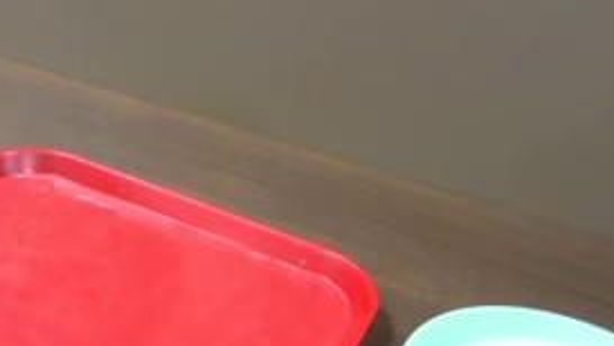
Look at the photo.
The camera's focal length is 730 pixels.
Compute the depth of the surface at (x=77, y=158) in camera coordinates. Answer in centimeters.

51.8 cm

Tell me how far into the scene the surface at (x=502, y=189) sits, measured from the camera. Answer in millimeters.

627 mm

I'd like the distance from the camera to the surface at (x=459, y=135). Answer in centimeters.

62.1 cm

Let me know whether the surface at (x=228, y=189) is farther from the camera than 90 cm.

no

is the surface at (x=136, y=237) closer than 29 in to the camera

yes

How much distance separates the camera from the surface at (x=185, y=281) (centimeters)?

43.3 cm

